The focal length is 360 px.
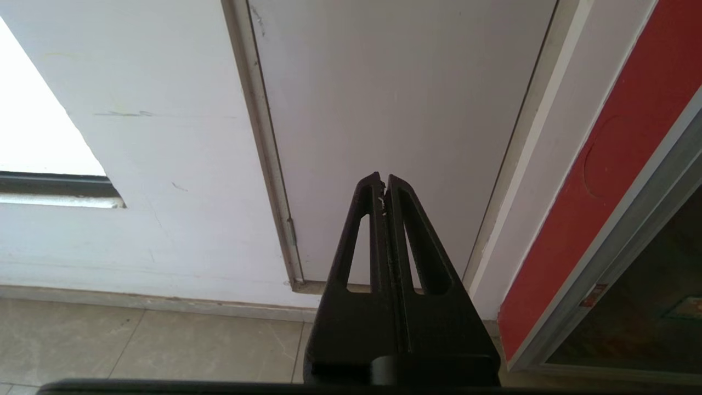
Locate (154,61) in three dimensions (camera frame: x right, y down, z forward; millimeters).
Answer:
(-366, -259, 665)

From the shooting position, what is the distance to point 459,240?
37.78 inches

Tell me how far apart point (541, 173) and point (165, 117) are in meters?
0.79

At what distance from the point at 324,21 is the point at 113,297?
122.7cm

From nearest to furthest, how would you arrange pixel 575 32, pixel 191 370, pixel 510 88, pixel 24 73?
pixel 575 32 → pixel 510 88 → pixel 24 73 → pixel 191 370

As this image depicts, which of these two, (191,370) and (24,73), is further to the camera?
(191,370)

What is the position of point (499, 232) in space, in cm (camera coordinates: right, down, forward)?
(36.5, 7.9, 87.8)

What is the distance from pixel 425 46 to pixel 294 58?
239 millimetres

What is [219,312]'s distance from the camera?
49.12 inches

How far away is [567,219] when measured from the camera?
72.7 cm

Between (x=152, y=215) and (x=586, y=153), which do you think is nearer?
(x=586, y=153)

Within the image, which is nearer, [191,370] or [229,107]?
[229,107]

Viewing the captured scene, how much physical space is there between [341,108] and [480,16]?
296mm

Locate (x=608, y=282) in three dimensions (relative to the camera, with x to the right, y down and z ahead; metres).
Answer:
(0.495, 0.158, 0.685)

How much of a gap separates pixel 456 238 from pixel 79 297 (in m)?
1.34

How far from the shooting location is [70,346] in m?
1.21

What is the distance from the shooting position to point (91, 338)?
1227 millimetres

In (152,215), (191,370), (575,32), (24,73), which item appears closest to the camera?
(575,32)

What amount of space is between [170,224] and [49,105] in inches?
14.97

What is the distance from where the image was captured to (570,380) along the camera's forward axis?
3.274 ft

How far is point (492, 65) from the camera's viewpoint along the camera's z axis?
2.107 feet

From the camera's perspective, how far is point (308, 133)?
777 mm

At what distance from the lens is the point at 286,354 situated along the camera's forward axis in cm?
116.1
